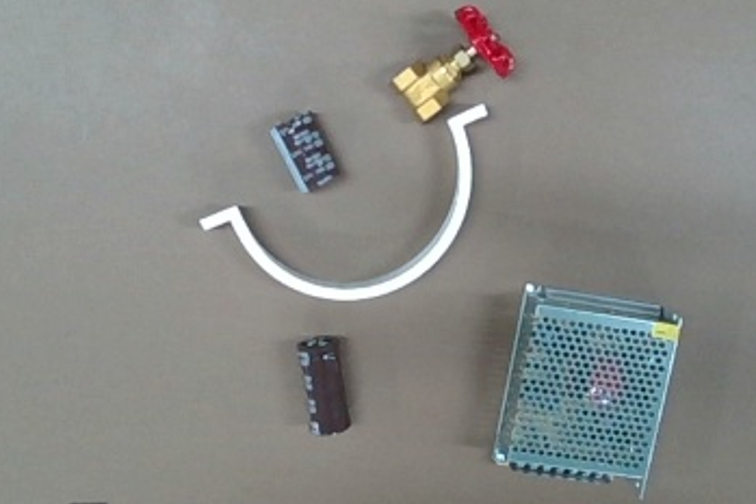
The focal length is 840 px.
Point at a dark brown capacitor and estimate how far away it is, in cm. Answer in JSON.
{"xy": [321, 355], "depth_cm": 55.9}
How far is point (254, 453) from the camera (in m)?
0.586
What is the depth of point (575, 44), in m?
0.563
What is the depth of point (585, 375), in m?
0.557
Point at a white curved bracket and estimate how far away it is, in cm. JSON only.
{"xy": [378, 286], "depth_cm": 55.3}
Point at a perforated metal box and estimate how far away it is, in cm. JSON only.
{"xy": [590, 355], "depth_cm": 55.4}
